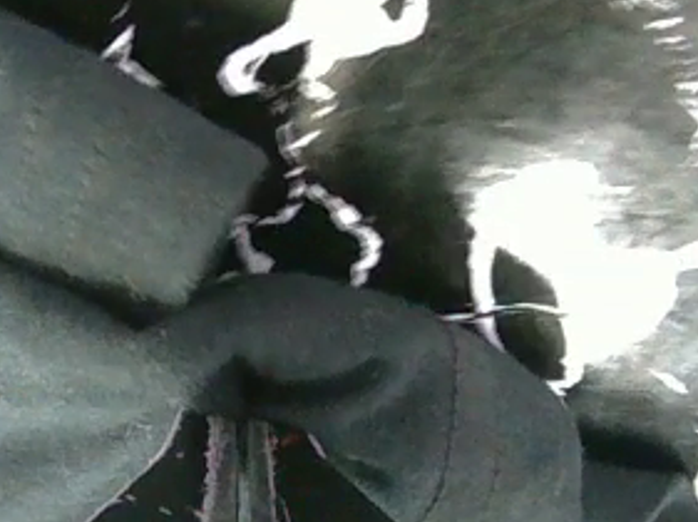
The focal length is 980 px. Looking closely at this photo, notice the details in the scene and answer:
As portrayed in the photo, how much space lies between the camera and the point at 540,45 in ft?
0.32

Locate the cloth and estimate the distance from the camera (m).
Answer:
(396, 389), 0.121 m

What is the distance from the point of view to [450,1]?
0.10 metres

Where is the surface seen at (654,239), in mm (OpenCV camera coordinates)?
(34, -2, 113)

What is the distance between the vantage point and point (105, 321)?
0.12 meters

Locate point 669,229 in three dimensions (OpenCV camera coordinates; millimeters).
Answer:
(35, -3, 112)

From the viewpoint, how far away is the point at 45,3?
0.339ft

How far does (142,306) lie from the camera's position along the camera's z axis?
0.12 metres

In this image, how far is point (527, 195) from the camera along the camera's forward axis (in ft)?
0.37

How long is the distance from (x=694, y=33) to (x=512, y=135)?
0.068 feet

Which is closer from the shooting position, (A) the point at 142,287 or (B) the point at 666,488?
(A) the point at 142,287

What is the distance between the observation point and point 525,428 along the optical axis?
0.13 metres

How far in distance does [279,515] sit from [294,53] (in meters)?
0.05

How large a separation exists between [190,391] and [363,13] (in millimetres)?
49

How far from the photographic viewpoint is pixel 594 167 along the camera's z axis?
10.7cm

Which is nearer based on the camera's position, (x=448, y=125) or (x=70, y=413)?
(x=448, y=125)
